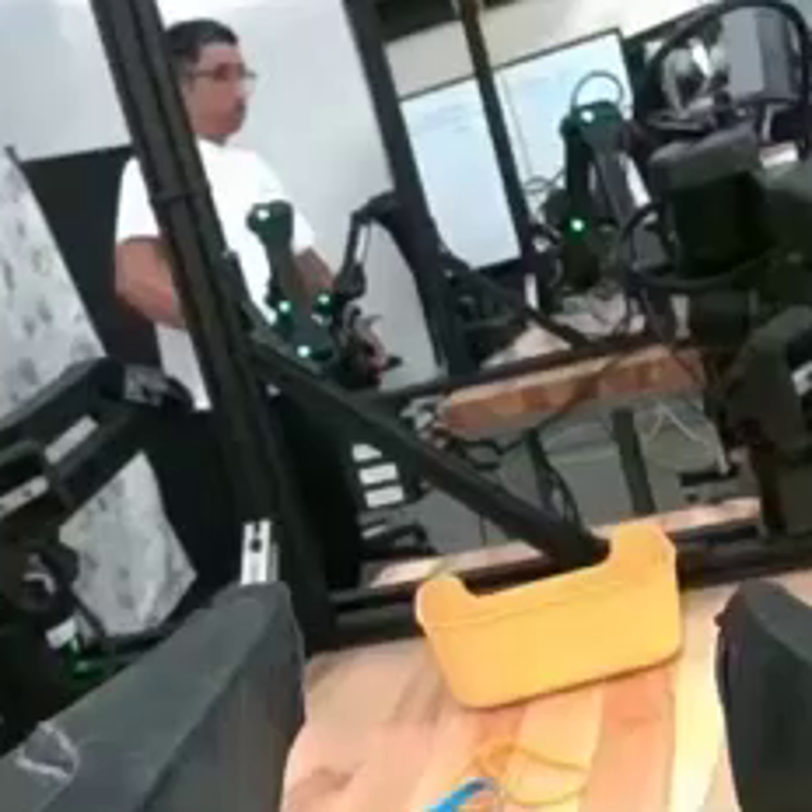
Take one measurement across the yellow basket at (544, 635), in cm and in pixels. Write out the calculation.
True size ~ 14.1 cm
Opposite edges: (434, 652), (673, 585)
Size in pixels = sqrt((673 - 434)**2 + (652 - 585)**2) = 248 px
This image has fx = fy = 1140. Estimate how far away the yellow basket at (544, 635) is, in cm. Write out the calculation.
Distance from the camera = focal length * true size / size in pixels = 1140 * 14.1 / 248 = 64.8 cm
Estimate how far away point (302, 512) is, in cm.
84.0
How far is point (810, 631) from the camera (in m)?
0.093
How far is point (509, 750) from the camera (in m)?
0.605
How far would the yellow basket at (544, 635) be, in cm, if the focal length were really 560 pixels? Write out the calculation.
Distance from the camera = focal length * true size / size in pixels = 560 * 14.1 / 248 = 31.8 cm
